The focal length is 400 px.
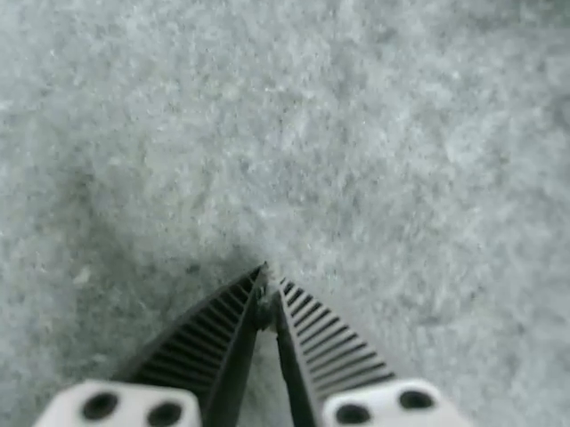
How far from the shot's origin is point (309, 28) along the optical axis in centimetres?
14.7

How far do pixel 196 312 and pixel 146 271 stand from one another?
5.8cm

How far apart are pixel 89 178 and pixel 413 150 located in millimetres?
125

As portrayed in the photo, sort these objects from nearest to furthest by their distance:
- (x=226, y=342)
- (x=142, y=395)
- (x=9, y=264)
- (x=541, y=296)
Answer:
(x=142, y=395)
(x=226, y=342)
(x=541, y=296)
(x=9, y=264)

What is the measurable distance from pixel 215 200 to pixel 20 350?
0.101 meters

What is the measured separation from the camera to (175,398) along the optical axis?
0.071 metres

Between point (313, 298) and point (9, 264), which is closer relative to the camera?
point (313, 298)

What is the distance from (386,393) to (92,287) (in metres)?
0.126

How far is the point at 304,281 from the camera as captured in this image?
0.139 metres

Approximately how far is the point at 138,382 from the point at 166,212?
8.3cm

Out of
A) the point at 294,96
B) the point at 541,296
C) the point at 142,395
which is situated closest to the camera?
the point at 142,395

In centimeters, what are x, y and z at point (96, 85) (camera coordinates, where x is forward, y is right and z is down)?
(16.6, -7.7, -5.3)

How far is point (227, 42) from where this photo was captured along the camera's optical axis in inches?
6.08

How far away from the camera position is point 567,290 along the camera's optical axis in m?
0.121

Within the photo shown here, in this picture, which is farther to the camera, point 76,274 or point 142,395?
point 76,274

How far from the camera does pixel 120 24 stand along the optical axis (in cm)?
16.6

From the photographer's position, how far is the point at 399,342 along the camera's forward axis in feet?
0.427

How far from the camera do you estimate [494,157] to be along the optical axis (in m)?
0.129

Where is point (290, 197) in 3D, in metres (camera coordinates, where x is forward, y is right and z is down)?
(0.143, 0.002, -0.006)

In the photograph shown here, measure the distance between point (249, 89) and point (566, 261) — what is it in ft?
0.391

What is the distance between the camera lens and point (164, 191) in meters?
0.154

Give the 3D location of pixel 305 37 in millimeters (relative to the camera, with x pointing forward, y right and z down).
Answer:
(147, 8, -64)

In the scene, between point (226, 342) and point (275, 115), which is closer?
point (226, 342)
